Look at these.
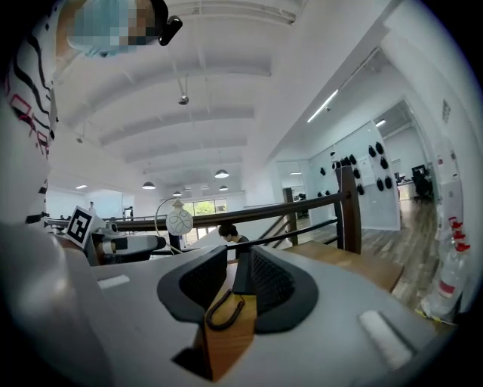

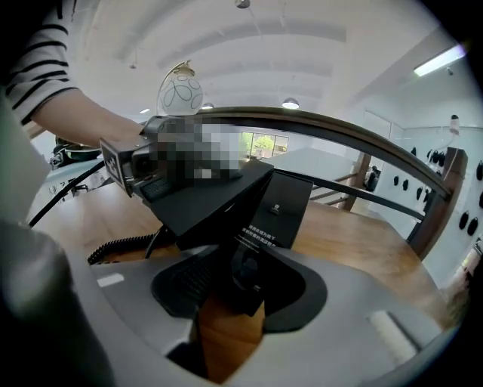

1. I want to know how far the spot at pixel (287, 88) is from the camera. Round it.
3.7 meters
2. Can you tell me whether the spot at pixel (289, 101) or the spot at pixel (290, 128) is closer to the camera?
the spot at pixel (290, 128)
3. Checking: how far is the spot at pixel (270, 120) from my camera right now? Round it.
0.5 meters
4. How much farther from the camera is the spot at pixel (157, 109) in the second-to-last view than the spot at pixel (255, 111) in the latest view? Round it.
2.1 meters
